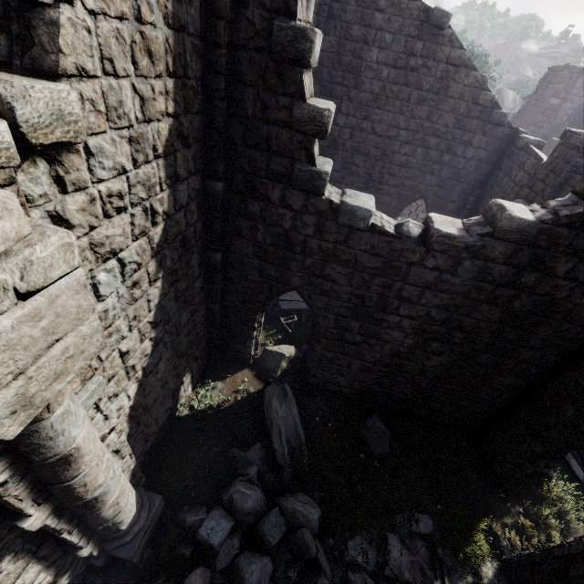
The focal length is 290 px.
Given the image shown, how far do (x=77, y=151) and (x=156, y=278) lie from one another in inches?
94.2

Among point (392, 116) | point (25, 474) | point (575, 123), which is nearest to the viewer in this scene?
point (25, 474)

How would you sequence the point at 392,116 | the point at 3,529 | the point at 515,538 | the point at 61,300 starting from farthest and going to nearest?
the point at 392,116 → the point at 515,538 → the point at 3,529 → the point at 61,300

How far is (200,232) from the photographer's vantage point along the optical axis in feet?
20.1

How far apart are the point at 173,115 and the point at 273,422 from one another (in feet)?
22.9

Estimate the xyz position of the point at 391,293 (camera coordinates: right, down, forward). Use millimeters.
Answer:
(2262, 31, 6672)

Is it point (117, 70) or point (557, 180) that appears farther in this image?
point (557, 180)

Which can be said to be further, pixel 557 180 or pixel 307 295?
pixel 557 180

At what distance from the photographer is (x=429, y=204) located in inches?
559

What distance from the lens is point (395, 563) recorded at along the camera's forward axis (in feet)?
22.0

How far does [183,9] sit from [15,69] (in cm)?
241

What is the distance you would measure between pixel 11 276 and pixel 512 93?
66.2 m

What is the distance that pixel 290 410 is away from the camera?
8.24 metres

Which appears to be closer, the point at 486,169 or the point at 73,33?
the point at 73,33

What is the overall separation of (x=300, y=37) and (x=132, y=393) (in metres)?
6.39

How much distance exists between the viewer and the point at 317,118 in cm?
493

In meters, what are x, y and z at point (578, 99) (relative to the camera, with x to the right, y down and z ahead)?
(22.47, -15.04, 22.86)

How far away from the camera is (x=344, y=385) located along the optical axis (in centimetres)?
910

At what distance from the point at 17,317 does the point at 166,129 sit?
332cm

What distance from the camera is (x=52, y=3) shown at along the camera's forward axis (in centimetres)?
231

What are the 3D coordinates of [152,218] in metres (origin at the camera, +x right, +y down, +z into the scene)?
(-2.07, -1.09, 4.34)

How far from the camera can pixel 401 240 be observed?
586 centimetres

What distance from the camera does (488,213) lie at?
5.71m
